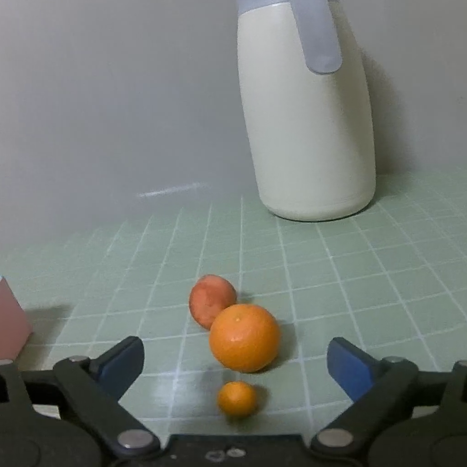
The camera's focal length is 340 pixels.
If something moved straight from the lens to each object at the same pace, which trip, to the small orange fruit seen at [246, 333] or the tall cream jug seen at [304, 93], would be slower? the tall cream jug
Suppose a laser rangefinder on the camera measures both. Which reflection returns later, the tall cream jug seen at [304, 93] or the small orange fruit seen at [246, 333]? the tall cream jug
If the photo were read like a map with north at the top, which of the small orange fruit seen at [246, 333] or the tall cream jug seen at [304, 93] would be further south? the small orange fruit
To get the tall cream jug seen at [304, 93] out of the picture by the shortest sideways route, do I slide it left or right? right
